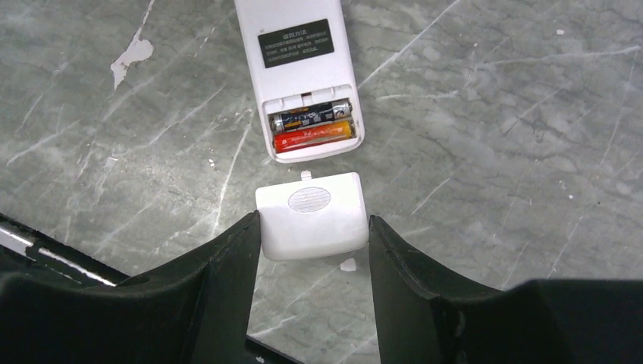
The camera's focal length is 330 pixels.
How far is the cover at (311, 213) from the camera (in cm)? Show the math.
Real span ~ 3.9 cm
Edge pixels: (306, 171), (317, 256)
Span in the image = sqrt((317 - 306)**2 + (256 - 171)**2) = 86 px
Distance from the camera = focal length * real span / span in the image = 330 * 3.9 / 86 = 15.0 cm
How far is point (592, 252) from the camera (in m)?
0.202
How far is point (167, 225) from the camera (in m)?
0.201
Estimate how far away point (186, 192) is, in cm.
19.8
